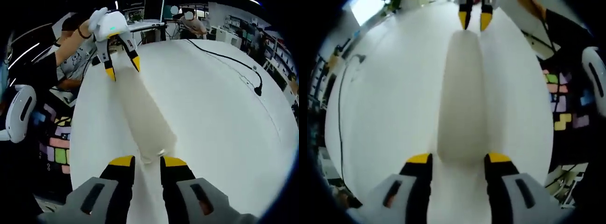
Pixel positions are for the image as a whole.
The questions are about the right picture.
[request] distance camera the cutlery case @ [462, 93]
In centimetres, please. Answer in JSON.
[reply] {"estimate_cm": 15.2}
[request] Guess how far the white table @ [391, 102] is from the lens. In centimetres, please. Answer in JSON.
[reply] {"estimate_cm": 14.4}
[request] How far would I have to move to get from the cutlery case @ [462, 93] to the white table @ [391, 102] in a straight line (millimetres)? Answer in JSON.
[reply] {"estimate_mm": 128}
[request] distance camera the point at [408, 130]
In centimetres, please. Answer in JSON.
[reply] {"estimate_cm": 13.2}
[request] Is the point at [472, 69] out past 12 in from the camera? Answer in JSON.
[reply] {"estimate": false}
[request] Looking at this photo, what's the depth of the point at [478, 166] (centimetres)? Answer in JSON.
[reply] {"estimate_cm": 12.0}
